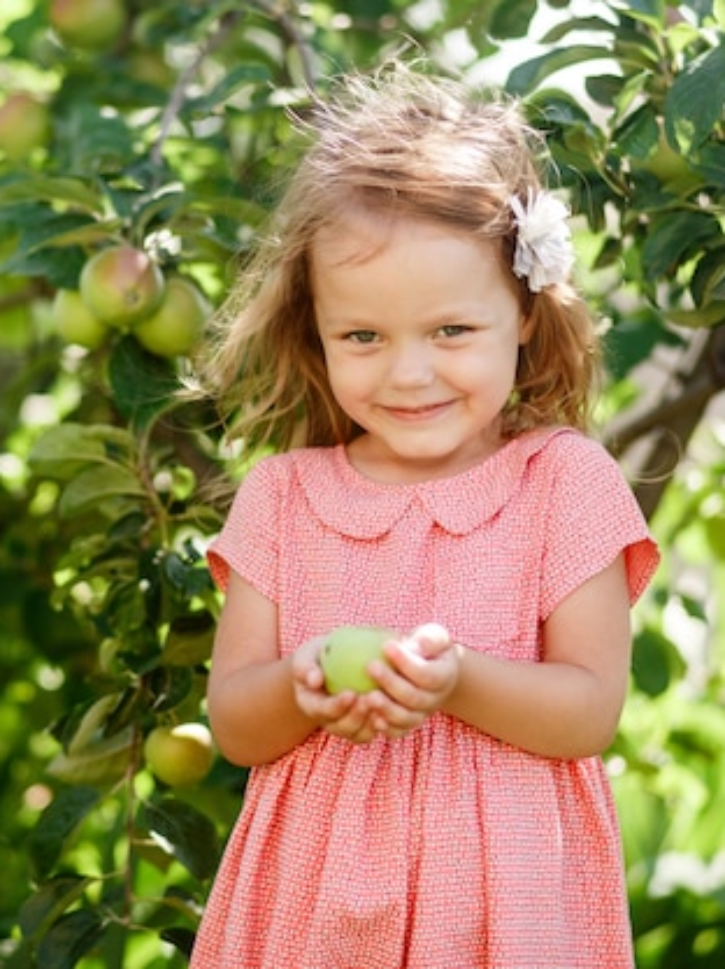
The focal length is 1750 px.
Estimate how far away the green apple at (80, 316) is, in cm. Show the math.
Opposite edges: (56, 294), (100, 347)
True span ≈ 6.7 cm
Apparent span = √((100 − 56)² + (347 − 294)²) = 69 px
Depth = focal length × true span / apparent span = 1750 × 6.7 / 69 = 169.9 cm
